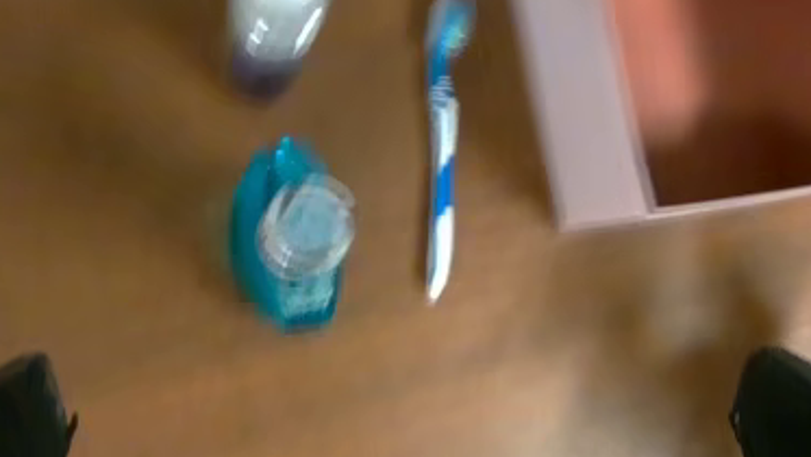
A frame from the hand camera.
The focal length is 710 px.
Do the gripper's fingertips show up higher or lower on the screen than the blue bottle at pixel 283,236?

Lower

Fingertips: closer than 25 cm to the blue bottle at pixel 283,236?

Yep

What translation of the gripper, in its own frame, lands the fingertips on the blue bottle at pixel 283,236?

4.3 cm to the left; 6.6 cm down; 13.4 cm forward

